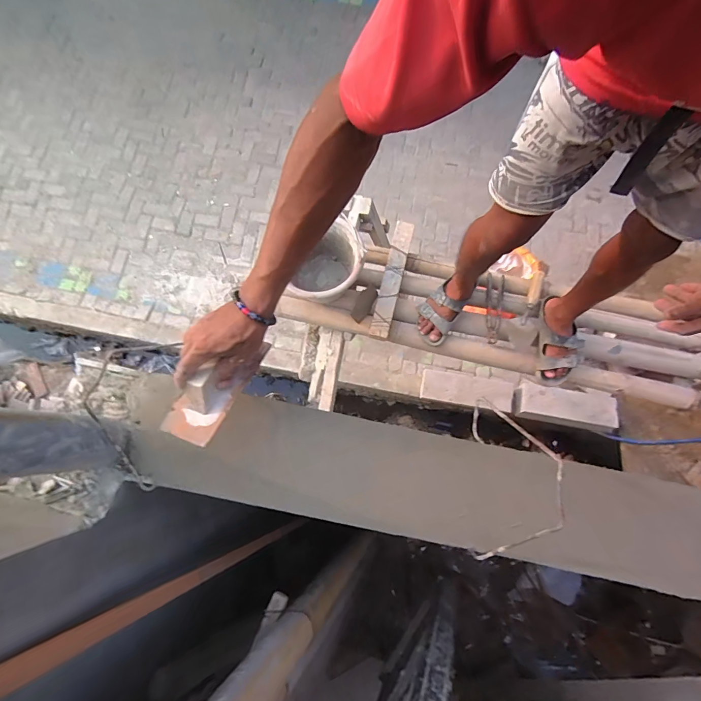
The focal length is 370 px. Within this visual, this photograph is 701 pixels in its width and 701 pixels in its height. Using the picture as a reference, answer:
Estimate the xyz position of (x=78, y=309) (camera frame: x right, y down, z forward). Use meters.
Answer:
(-1.733, -0.261, 2.329)

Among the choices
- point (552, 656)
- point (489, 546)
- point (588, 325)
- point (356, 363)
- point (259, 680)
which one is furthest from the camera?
point (356, 363)

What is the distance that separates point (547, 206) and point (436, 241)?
2040 millimetres

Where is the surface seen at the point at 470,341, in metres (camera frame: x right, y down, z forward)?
(0.345, -0.025, 1.049)

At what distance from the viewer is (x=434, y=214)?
2.523 metres

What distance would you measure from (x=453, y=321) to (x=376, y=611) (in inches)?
57.73

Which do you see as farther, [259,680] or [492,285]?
[492,285]

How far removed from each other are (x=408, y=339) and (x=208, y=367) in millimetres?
716

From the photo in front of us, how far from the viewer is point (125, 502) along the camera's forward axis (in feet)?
1.744

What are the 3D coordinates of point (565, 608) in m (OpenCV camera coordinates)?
(1.043, 1.250, 1.772)

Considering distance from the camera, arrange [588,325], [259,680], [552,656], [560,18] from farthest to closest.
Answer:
1. [552,656]
2. [588,325]
3. [259,680]
4. [560,18]

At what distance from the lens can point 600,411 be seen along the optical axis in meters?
2.063

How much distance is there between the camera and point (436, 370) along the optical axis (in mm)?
2282

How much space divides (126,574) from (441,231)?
246.4cm

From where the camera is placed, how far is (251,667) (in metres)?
0.600

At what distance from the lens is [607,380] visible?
103.2 centimetres

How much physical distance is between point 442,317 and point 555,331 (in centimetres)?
30.1

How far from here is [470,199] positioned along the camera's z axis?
8.224 feet

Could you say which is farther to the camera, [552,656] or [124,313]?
[124,313]

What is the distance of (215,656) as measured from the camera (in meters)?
1.166

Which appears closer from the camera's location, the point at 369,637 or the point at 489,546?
the point at 489,546

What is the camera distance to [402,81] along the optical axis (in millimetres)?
275

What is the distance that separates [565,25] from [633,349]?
1082 mm
